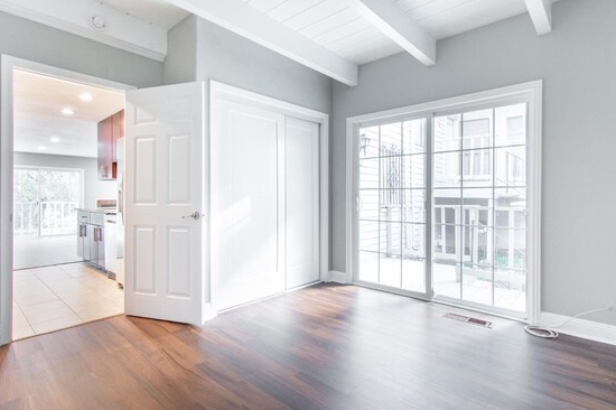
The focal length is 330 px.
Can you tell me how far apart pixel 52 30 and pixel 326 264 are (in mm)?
3662

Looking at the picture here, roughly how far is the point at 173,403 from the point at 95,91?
3.75 metres

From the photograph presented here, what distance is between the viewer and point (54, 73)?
2.61 meters

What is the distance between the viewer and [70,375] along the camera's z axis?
206 centimetres

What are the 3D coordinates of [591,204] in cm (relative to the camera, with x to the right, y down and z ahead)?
(220, -1, 272)

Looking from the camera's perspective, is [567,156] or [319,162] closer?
[567,156]

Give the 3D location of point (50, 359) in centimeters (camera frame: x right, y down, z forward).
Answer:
(-178, 106, 226)

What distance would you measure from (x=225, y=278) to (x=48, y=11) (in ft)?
8.72

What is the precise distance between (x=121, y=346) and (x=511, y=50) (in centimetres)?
407

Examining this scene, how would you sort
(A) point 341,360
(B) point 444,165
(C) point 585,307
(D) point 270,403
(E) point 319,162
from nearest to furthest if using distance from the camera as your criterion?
(D) point 270,403
(A) point 341,360
(C) point 585,307
(B) point 444,165
(E) point 319,162

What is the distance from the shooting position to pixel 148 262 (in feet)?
9.89

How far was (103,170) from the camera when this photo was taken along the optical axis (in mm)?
5466

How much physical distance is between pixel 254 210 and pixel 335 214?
49.3 inches

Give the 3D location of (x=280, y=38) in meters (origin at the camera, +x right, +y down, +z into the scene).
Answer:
(-0.26, -1.55, 3.06)

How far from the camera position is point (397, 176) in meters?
3.89

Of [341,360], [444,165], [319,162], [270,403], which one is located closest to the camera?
[270,403]

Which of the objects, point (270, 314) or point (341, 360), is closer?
point (341, 360)

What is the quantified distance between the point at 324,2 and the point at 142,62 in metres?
1.82

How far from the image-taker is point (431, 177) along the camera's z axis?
11.9 feet

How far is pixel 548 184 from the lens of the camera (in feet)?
9.50

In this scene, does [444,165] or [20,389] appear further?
[444,165]

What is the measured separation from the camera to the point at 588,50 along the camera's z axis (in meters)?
2.70

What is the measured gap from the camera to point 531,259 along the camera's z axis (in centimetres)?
299
